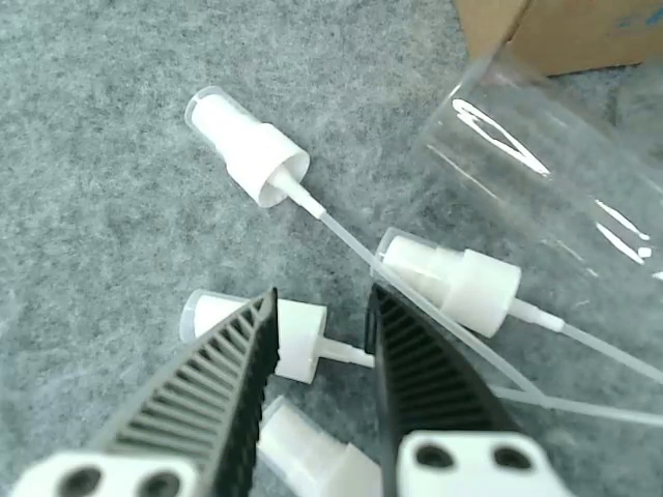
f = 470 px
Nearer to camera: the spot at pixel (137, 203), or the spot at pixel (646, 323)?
spot at pixel (646, 323)
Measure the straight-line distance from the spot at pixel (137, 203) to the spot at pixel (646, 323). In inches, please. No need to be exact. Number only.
7
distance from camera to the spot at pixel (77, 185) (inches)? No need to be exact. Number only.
8
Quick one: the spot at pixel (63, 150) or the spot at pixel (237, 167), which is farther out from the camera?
spot at pixel (63, 150)
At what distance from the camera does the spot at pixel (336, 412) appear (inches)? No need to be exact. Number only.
6
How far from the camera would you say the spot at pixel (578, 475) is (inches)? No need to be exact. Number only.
6
